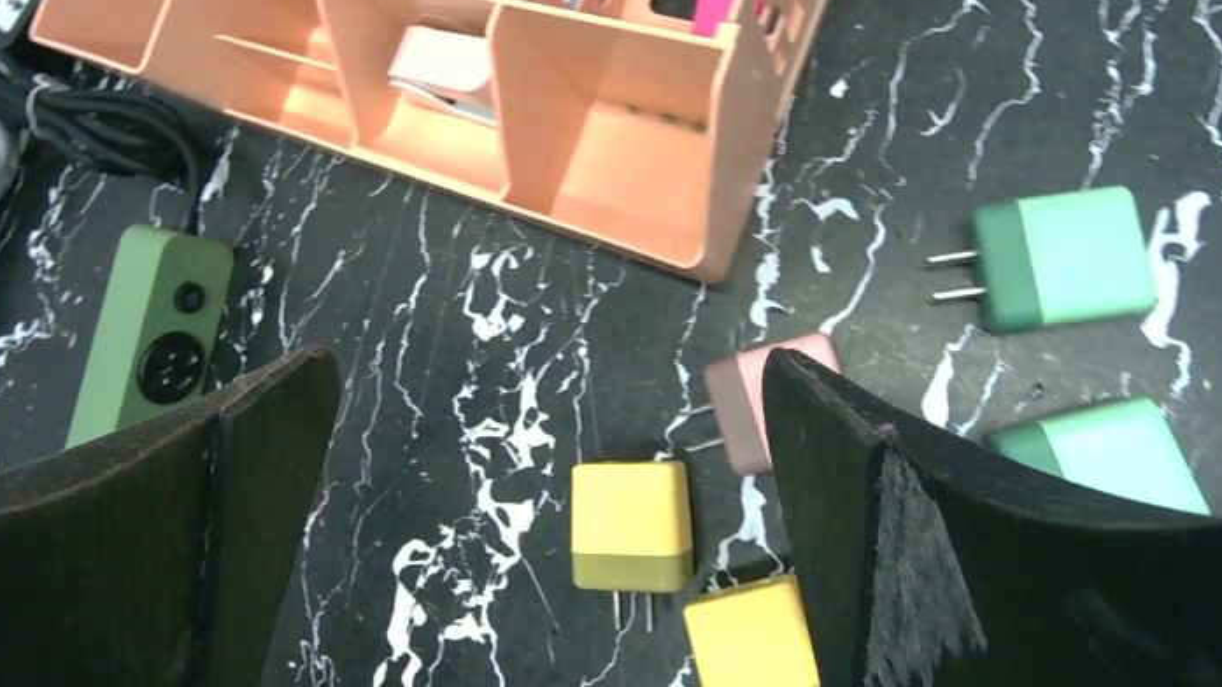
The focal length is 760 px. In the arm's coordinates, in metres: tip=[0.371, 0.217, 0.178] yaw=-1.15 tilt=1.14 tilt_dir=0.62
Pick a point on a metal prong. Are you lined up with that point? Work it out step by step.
Metal prong: pixel (968, 291)
Spot straight below the gripper: (708, 398)
Gap right in the image ≈ 0.087 m
Gap up in the image ≈ 0.033 m
Image right, in the arm's axes = (cos(yaw), sin(yaw)) = (cos(-1.15), sin(-1.15)) = (0.408, -0.913)
Image up, in the arm's axes = (-sin(yaw), cos(yaw)) = (0.913, 0.408)
Move = gap right * image right + gap up * image up = 0.087 * (0.408, -0.913) + 0.033 * (0.913, 0.408) = (0.066, -0.066) m
New position = tip + move = (0.371, 0.217) + (0.066, -0.066) = (0.437, 0.151) m
Length of the move = sqrt(0.066^2 + (-0.066)^2) = 0.093 m
Lined up (within 0.02 m)? 0.093 >= 0.02, so no
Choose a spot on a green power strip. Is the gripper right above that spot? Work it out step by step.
Green power strip: pixel (172, 267)
Spot straight below the gripper: (708, 398)
Gap right in the image ≈ -0.254 m
Gap up in the image ≈ 0.069 m
Image right, in the arm's axes = (cos(yaw), sin(yaw)) = (cos(-1.15), sin(-1.15)) = (0.408, -0.913)
Image up, in the arm's axes = (-sin(yaw), cos(yaw)) = (0.913, 0.408)
Move = gap right * image right + gap up * image up = -0.254 * (0.408, -0.913) + 0.069 * (0.913, 0.408) = (-0.041, 0.260) m
New position = tip + move = (0.371, 0.217) + (-0.041, 0.260) = (0.330, 0.477) m
Length of the move = sqrt((-0.041)^2 + 0.260^2) = 0.263 m
Lined up (within 0.02 m)? 0.263 >= 0.02, so no
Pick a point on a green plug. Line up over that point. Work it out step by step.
Green plug: pixel (1061, 258)
Spot straight below the gripper: (708, 398)
Gap right in the image ≈ 0.114 m
Gap up in the image ≈ 0.039 m
Image right, in the arm's axes = (cos(yaw), sin(yaw)) = (cos(-1.15), sin(-1.15)) = (0.408, -0.913)
Image up, in the arm's axes = (-sin(yaw), cos(yaw)) = (0.913, 0.408)
Move = gap right * image right + gap up * image up = 0.114 * (0.408, -0.913) + 0.039 * (0.913, 0.408) = (0.082, -0.088) m
New position = tip + move = (0.371, 0.217) + (0.082, -0.088) = (0.453, 0.129) m
Length of the move = sqrt(0.082^2 + (-0.088)^2) = 0.120 m
Already lined up (within 0.02 m)? 0.120 >= 0.02, so no
